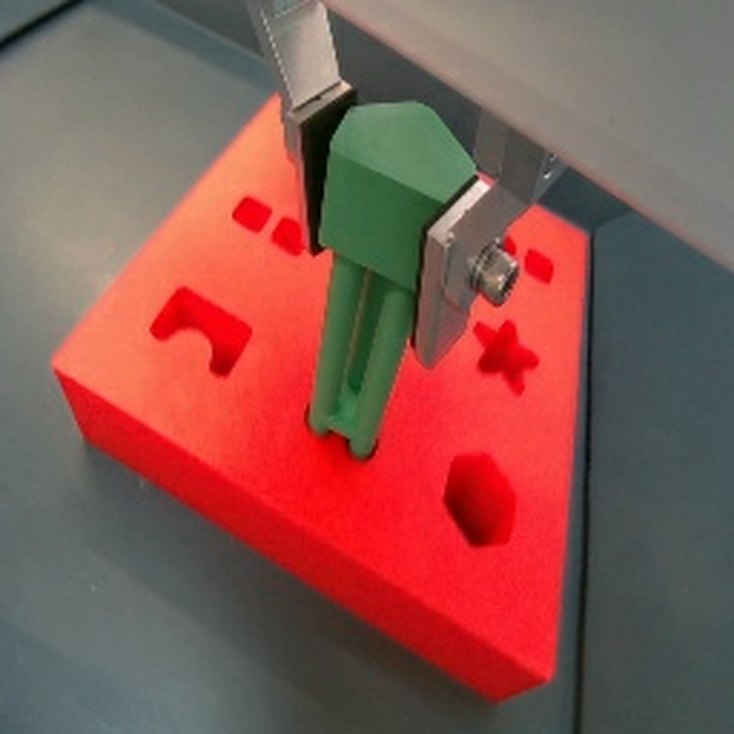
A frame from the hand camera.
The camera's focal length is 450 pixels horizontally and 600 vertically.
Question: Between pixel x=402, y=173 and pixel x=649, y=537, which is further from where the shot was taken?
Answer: Pixel x=649, y=537.

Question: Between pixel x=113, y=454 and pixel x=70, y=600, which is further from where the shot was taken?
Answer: Pixel x=113, y=454.

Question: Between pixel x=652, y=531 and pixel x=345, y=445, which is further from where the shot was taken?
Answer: Pixel x=652, y=531.

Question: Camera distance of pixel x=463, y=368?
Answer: 23.4cm.

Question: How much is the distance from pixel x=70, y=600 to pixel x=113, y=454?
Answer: 5.4cm.

